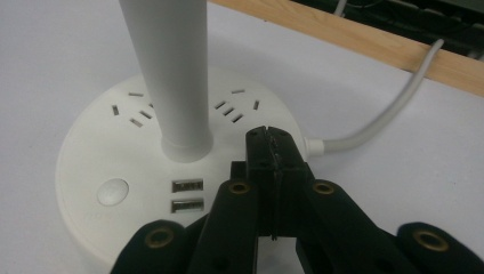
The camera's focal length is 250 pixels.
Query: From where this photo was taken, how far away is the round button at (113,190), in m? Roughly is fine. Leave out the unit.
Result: 0.10
